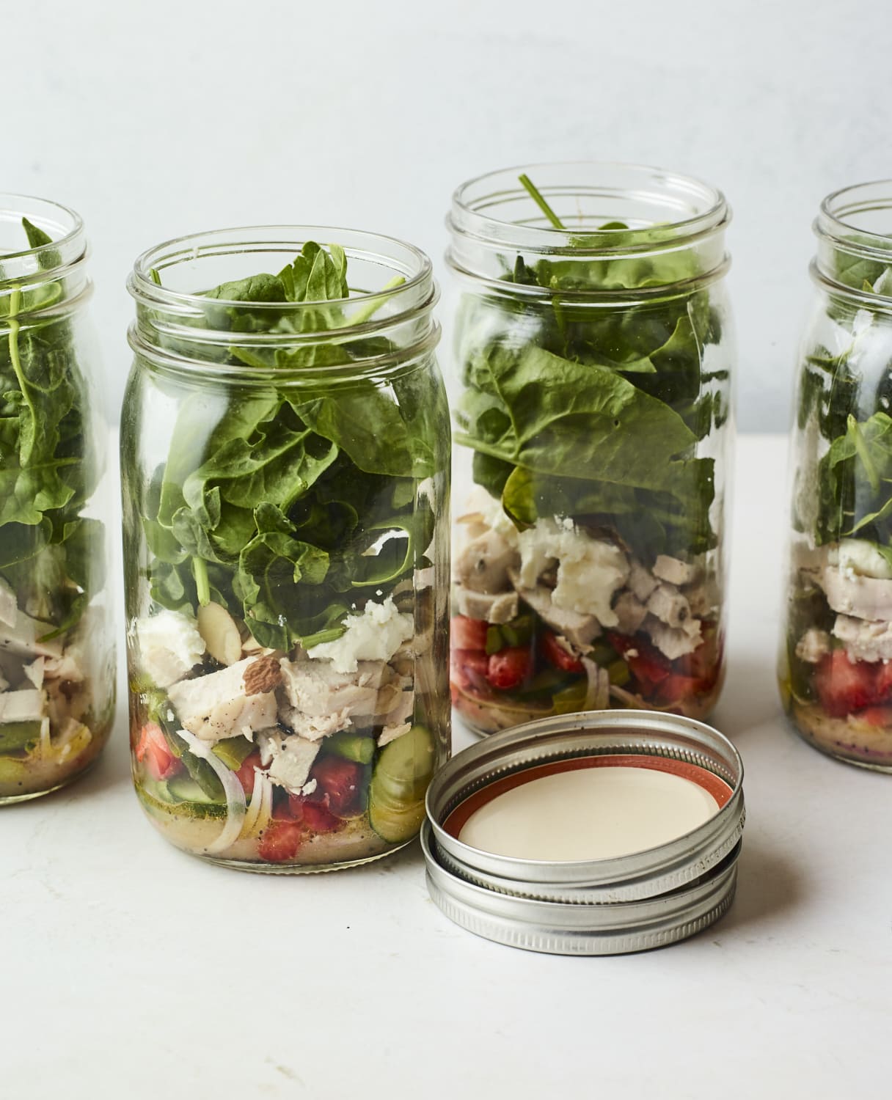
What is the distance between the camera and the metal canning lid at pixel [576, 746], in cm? 66.4
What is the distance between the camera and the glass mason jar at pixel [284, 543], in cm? 59.5
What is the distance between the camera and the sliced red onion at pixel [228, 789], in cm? 62.5
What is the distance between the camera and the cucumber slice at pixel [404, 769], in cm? 63.8
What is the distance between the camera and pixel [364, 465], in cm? 59.9
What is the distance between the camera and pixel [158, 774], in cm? 64.0
